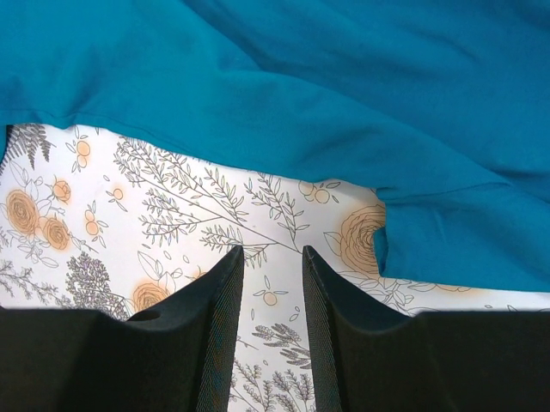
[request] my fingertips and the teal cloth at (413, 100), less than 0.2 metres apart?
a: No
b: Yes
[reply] b
